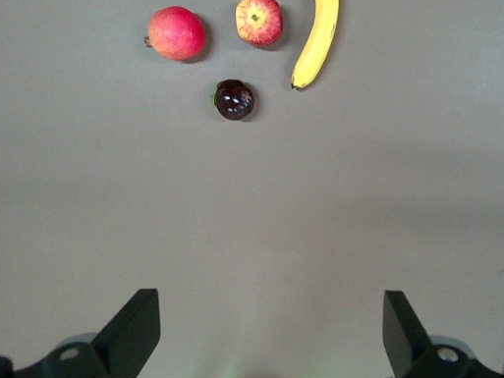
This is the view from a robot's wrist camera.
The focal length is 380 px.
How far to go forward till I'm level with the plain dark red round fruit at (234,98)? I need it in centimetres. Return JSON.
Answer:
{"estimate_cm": 40.5}
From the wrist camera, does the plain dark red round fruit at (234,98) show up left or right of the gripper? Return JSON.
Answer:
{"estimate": "left"}
